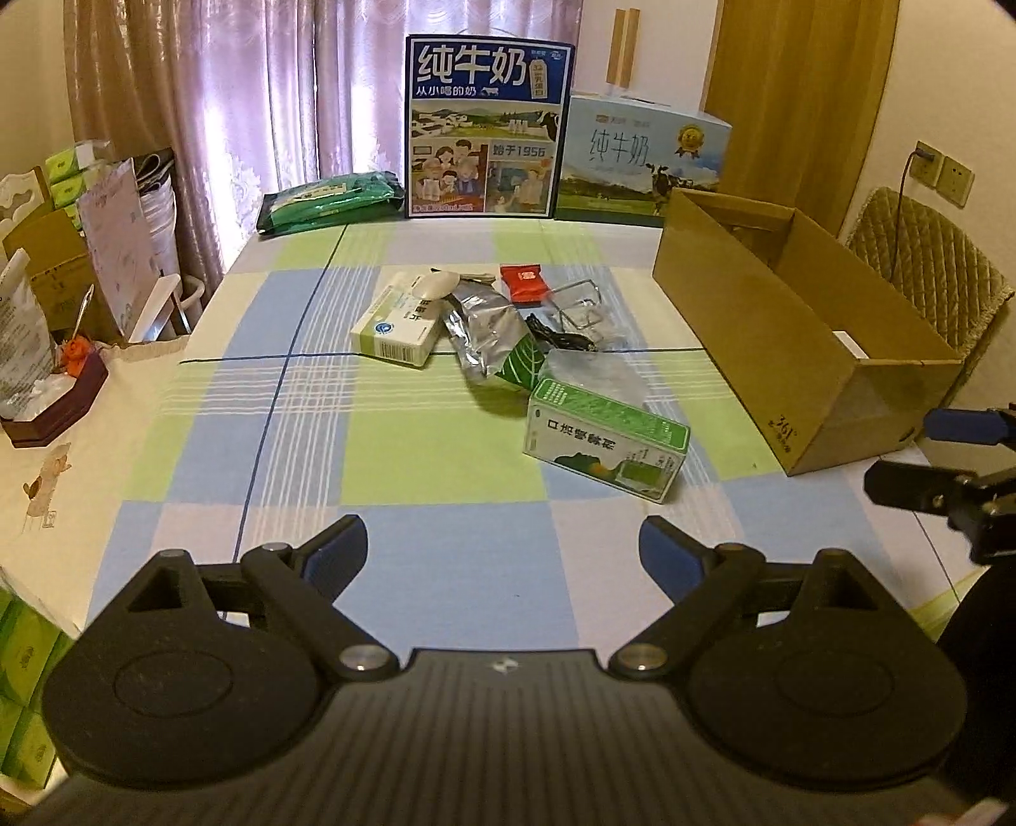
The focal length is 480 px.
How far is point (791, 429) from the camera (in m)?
0.352
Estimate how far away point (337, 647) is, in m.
0.061
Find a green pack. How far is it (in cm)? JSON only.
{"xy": [331, 201], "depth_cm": 60.2}
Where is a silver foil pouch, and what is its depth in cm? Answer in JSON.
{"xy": [489, 337], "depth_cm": 40.5}
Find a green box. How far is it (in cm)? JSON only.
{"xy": [607, 448], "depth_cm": 32.3}
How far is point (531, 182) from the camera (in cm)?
64.4
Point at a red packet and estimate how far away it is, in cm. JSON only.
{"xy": [524, 283], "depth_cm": 51.4}
